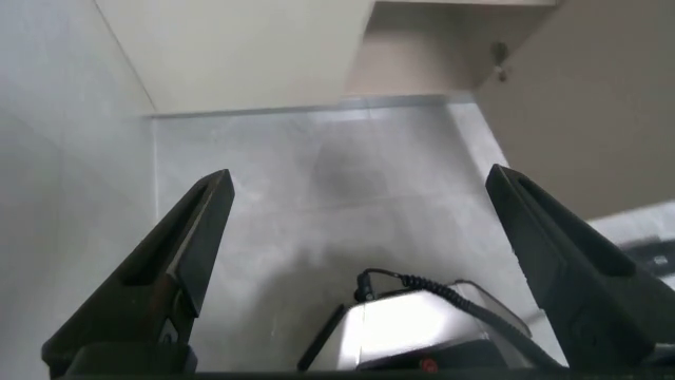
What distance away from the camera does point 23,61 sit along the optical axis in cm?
36.8

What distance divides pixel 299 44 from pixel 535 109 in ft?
1.669

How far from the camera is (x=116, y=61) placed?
527 mm

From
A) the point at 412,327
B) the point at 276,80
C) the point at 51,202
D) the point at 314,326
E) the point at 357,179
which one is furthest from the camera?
the point at 357,179

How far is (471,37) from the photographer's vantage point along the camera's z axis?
844mm

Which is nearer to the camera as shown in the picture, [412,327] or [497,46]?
[412,327]

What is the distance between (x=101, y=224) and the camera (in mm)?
520

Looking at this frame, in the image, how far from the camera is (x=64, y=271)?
414 millimetres

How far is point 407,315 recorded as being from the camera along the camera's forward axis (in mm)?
552

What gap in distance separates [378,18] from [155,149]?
631mm

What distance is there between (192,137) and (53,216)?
17.46 inches

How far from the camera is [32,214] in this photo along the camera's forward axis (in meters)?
0.365

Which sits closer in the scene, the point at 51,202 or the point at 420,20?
the point at 51,202

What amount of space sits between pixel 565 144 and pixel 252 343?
0.763 m

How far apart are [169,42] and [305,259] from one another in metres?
0.505

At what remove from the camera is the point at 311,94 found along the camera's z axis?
2.385 ft

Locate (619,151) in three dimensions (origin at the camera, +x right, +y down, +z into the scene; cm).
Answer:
(49.9, -8.1, 58.6)

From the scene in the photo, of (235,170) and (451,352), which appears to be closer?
(451,352)

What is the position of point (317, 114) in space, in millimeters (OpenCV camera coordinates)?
(-42, -218, 901)

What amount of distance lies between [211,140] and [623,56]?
2.685 ft

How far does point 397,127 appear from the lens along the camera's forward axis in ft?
3.077

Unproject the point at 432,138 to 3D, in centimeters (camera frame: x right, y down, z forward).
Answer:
(27.5, -16.3, 95.2)

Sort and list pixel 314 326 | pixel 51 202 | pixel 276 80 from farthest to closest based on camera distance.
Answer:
pixel 314 326 > pixel 276 80 > pixel 51 202
